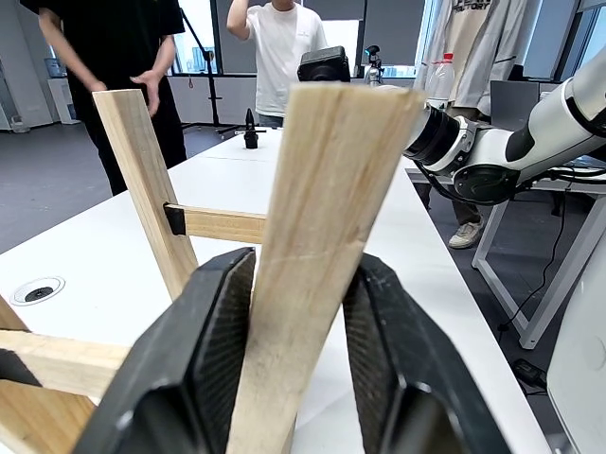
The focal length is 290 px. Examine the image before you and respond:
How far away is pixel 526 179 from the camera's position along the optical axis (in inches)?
13.33

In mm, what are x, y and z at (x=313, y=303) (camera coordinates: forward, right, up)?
(83, 3, -18)

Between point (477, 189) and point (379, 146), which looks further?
point (477, 189)

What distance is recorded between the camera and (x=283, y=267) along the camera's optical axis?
0.264 feet

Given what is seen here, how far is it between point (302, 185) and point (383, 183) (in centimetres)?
2.1

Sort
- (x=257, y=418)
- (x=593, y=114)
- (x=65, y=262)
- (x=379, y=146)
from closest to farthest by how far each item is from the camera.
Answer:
(x=379, y=146), (x=257, y=418), (x=593, y=114), (x=65, y=262)

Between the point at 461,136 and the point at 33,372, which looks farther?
the point at 461,136

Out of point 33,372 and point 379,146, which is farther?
point 33,372

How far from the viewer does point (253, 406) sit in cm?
10.5

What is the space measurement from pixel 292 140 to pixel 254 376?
0.250ft

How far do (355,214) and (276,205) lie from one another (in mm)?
21

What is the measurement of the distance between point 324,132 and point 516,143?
0.358m

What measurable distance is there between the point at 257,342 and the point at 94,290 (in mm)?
400

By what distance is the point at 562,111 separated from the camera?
279mm

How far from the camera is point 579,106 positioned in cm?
26.9

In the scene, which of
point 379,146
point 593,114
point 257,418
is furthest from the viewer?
point 593,114

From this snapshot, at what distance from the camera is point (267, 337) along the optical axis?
3.30 inches

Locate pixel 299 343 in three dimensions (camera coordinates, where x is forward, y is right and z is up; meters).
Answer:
(0.086, -0.001, -0.031)

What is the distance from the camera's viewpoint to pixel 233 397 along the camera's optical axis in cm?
7.2

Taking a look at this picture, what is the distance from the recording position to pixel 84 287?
0.388 metres

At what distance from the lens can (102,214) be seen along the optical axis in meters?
0.574

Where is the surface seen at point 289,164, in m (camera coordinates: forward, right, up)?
(0.072, -0.003, 0.020)

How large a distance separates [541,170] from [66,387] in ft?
1.468
